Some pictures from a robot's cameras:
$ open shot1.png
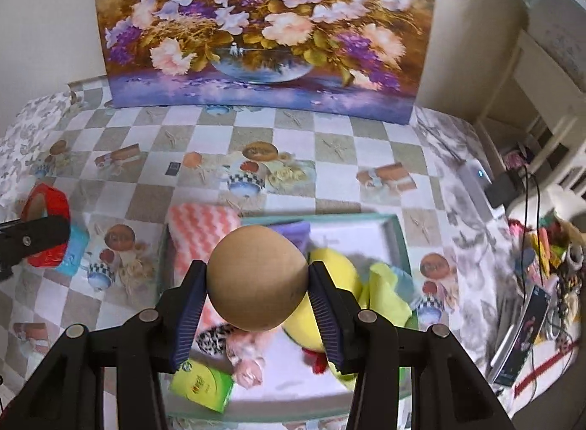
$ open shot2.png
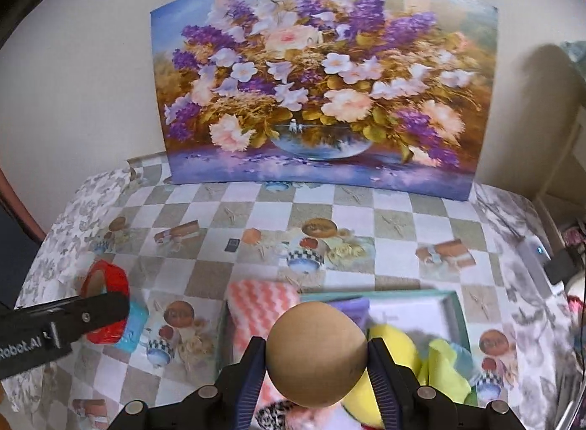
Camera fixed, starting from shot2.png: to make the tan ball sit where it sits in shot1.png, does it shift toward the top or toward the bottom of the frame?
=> Toward the top.
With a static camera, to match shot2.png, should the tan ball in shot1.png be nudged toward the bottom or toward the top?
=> Toward the bottom.
